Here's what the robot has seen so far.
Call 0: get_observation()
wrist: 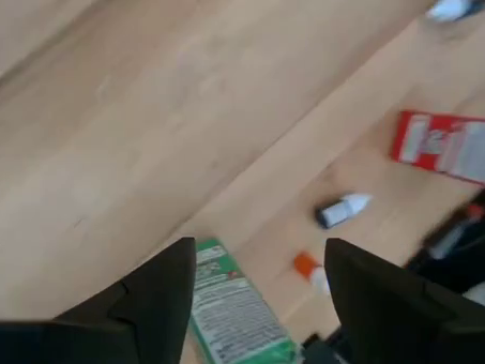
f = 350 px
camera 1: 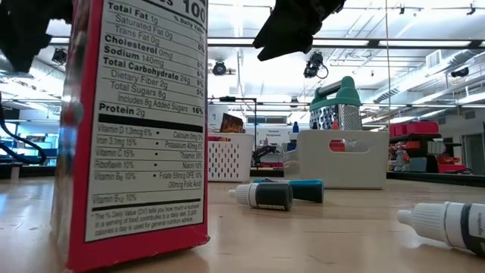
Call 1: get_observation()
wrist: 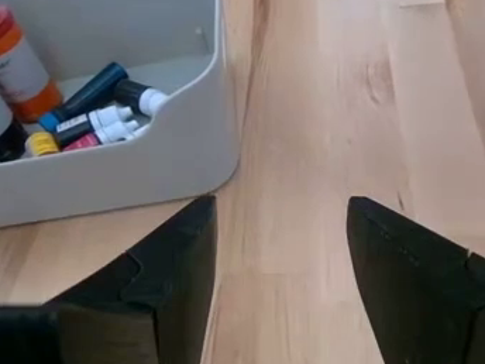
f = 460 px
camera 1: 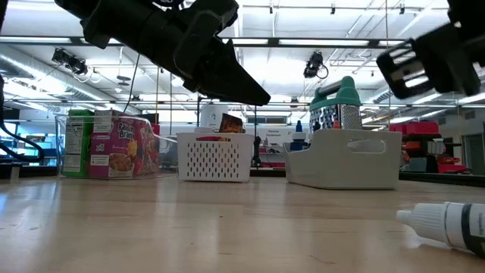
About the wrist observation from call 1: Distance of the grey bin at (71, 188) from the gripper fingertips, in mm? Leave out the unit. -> 159
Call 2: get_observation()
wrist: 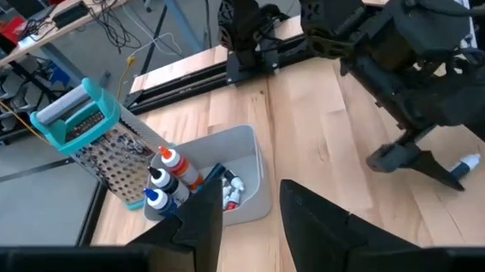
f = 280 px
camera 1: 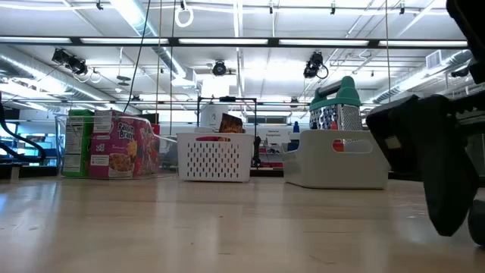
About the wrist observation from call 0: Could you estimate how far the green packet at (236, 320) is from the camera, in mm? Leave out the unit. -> 173
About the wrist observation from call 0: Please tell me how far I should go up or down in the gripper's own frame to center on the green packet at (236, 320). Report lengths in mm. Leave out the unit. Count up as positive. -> -62
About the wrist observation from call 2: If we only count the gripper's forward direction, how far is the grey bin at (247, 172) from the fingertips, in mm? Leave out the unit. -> 356
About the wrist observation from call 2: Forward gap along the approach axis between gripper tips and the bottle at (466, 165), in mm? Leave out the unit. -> 227
